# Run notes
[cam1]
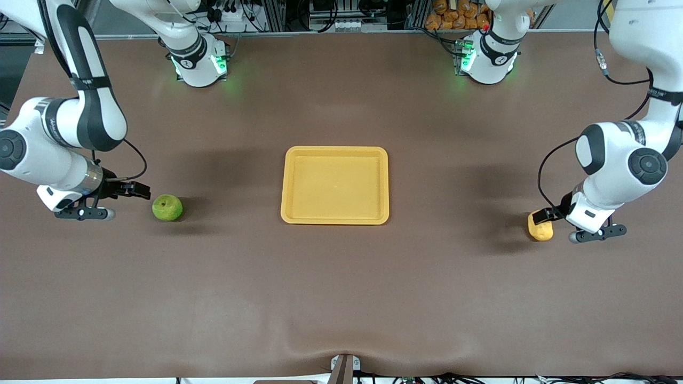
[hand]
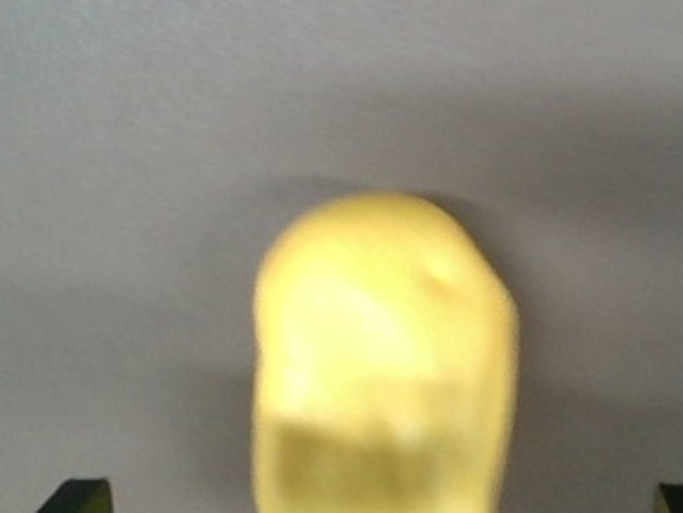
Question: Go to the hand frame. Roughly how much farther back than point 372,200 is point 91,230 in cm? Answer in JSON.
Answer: {"answer_cm": 3.0}

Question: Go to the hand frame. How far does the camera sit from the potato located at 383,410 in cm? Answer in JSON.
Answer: {"answer_cm": 17.0}

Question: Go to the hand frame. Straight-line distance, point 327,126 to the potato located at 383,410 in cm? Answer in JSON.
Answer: {"answer_cm": 6.6}

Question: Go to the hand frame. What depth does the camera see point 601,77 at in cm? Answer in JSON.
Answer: {"answer_cm": 19.2}

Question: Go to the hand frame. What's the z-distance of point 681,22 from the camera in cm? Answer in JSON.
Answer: {"answer_cm": 18.8}

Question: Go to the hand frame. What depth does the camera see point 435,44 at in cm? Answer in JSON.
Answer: {"answer_cm": 19.6}

